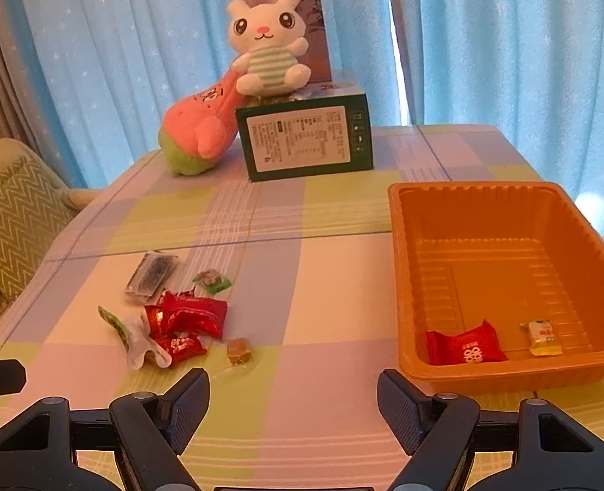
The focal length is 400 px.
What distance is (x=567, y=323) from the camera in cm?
32.7

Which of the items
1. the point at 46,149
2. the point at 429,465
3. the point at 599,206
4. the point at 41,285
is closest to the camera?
the point at 429,465

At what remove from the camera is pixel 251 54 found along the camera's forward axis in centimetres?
58.6

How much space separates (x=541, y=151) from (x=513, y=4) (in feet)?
1.110

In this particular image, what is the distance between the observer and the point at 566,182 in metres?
0.803

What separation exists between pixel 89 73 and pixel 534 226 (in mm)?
1317

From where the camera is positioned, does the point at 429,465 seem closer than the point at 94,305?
Yes

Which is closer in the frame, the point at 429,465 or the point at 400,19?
the point at 429,465

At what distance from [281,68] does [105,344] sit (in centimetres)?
46.1

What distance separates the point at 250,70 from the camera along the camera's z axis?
23.39 inches

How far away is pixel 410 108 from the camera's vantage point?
2.727 feet

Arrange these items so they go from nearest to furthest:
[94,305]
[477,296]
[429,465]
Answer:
[429,465] < [477,296] < [94,305]

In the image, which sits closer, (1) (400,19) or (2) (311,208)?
(2) (311,208)

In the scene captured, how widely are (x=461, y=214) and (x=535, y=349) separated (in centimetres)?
18.9

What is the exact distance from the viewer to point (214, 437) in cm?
29.0

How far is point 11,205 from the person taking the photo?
1041 mm

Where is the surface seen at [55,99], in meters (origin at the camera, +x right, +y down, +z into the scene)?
(-0.884, -0.552, 1.218)

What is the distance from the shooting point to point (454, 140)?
0.713m

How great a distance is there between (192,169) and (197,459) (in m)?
0.544

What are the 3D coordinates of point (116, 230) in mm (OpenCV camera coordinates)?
(-293, -28, 602)

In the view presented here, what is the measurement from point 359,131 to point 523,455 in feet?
1.930

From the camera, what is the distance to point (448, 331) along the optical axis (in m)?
0.346

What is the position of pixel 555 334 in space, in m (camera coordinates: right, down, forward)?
(0.236, 0.077, 0.318)
